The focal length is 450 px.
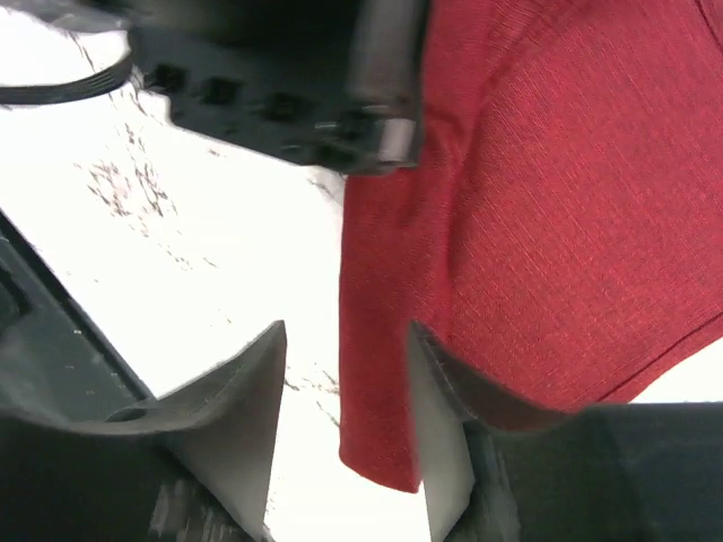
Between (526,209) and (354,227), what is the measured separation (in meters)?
0.080

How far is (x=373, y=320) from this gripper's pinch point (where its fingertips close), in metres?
0.053

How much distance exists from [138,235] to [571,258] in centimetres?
21.3

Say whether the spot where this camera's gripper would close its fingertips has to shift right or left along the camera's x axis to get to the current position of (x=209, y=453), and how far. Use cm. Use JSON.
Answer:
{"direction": "left", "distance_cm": 2.0}

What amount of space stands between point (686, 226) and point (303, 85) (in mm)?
191

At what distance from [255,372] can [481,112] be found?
15.2 centimetres

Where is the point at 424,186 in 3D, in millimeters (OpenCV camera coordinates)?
(25, -36, 184)

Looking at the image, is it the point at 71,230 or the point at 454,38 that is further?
the point at 71,230

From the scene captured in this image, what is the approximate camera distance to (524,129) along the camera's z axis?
0.639 ft

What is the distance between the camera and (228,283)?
22.6cm

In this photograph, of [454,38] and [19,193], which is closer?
[454,38]

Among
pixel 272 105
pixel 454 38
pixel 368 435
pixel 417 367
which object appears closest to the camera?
pixel 272 105

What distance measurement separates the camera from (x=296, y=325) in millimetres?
228

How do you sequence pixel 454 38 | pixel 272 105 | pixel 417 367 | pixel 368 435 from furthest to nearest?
pixel 368 435, pixel 454 38, pixel 417 367, pixel 272 105

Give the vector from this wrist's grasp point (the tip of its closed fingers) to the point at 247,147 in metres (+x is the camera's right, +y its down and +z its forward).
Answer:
(-0.023, -0.052, -0.037)

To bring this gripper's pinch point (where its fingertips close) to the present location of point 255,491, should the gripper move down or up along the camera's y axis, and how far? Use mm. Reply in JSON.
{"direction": "down", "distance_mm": 32}

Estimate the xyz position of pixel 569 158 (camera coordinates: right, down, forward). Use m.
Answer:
(0.091, -0.051, 0.196)

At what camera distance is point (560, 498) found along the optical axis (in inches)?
1.67

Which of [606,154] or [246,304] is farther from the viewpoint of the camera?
[246,304]

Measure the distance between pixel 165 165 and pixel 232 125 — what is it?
12.2cm

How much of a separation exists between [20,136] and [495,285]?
0.244m

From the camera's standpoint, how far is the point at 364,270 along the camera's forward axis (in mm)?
197

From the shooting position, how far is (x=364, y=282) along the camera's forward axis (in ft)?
0.650

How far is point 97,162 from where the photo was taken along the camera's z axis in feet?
0.710

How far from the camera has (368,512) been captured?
0.252 metres

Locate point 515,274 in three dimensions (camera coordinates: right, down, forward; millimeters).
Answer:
(72, 1, 210)

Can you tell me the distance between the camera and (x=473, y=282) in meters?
0.213
